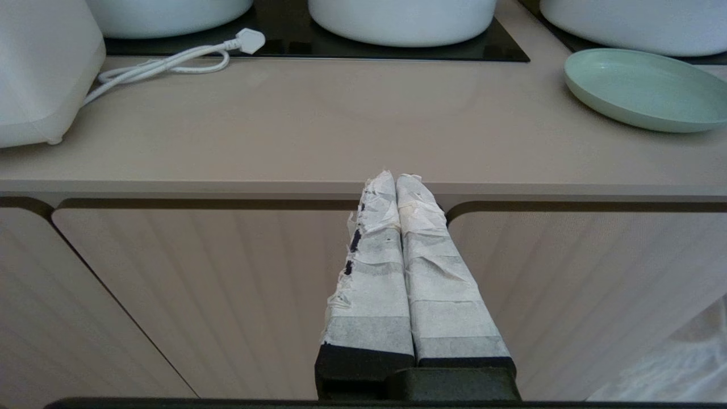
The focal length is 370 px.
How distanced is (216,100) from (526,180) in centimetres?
37.2

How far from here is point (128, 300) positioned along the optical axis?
19.99 inches

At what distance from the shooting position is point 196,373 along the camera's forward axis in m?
0.69

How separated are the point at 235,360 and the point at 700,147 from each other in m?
0.72

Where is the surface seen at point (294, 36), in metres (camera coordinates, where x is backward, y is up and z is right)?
(-0.608, 0.278, -0.117)

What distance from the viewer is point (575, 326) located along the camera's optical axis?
0.57 m

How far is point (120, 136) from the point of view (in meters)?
0.41

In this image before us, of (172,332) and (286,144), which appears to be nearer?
(286,144)

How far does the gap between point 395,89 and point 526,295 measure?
327mm

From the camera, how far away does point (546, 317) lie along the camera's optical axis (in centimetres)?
54.9

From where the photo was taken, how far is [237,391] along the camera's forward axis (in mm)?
752

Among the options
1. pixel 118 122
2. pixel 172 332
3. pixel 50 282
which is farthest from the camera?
pixel 172 332

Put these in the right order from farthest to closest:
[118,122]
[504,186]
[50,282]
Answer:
[50,282] > [118,122] > [504,186]

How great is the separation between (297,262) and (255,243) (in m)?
0.06

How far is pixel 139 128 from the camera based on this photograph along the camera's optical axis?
1.370 feet

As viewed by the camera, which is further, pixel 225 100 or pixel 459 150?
pixel 225 100

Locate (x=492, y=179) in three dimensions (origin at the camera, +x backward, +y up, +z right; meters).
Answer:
(-0.370, 0.028, 0.125)

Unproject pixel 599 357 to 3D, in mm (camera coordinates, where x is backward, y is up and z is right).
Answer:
(-659, -267, 413)

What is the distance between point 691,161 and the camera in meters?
0.40

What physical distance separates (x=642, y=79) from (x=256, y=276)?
0.60 m

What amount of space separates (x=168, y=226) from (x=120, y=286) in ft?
0.53

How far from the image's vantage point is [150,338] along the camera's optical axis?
23.01 inches

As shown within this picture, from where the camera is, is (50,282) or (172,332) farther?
(172,332)
